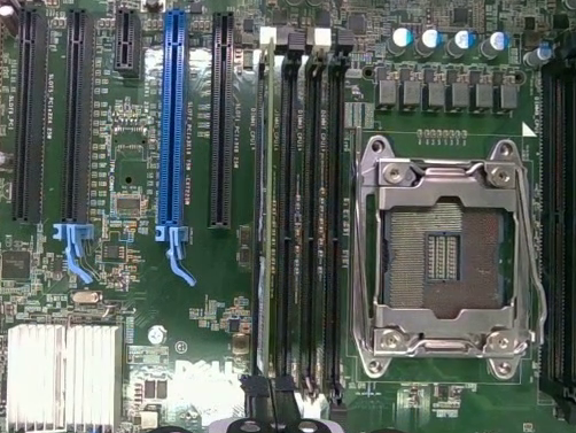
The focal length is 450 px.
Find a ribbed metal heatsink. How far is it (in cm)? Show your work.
Pixel: (64, 377)
Edge pixels: (7, 379), (121, 379)
Apparent size = 121 - 7 = 114 px
Actual size: about 4.6 cm
Depth = focal length * actual size / apparent size = 450 * 4.6 / 114 = 18.2 cm
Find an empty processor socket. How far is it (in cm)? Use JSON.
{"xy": [443, 253], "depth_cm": 19.5}
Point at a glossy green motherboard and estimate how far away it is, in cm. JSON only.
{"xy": [133, 287], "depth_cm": 19.6}
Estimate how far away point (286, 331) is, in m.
0.193
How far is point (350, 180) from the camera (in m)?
0.197
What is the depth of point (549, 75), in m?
0.197
